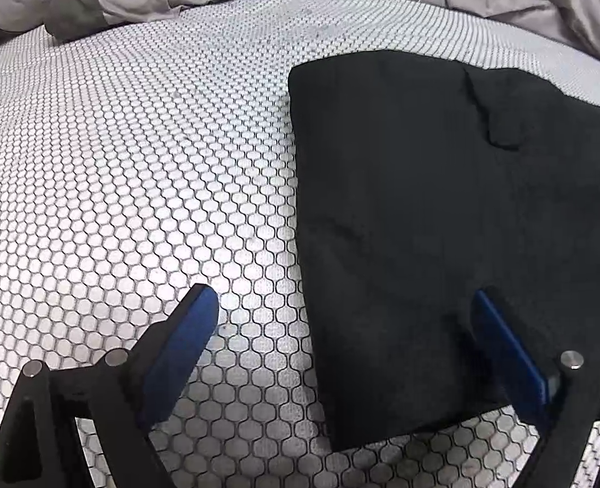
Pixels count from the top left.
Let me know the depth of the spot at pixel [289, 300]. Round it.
About 17 centimetres.

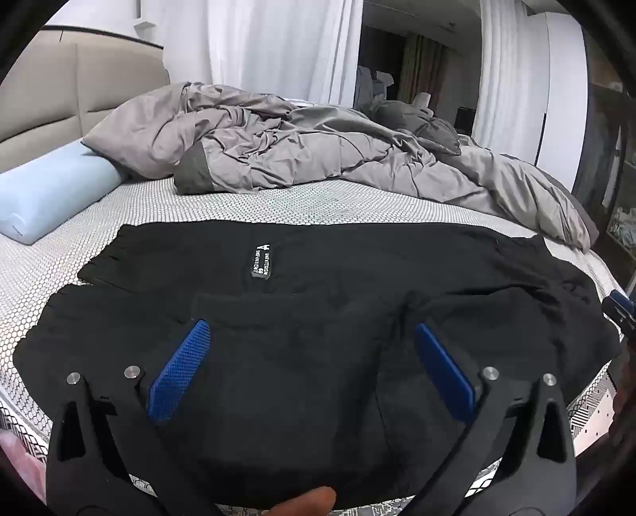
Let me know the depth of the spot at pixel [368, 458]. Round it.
About 13 centimetres.

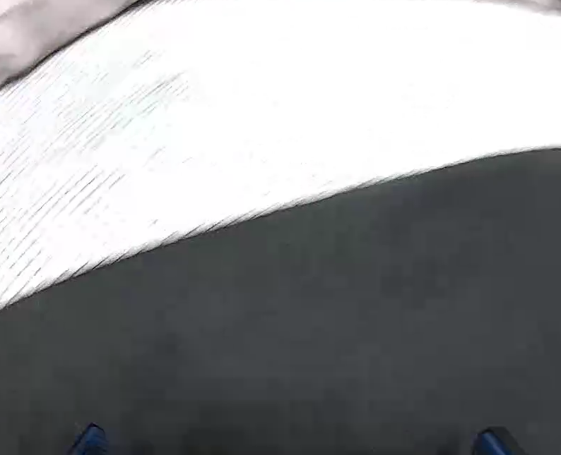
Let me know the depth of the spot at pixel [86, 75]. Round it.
About 40 centimetres.

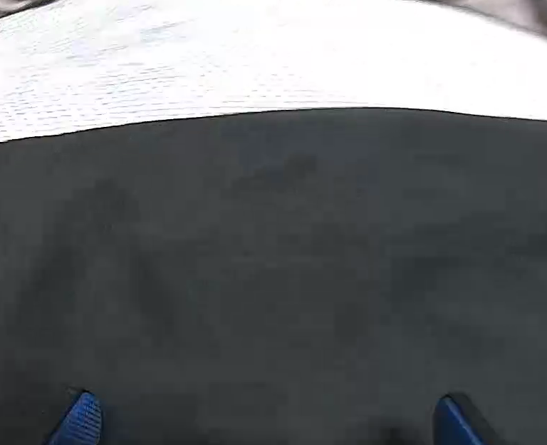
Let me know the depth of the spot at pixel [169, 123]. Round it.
About 28 centimetres.

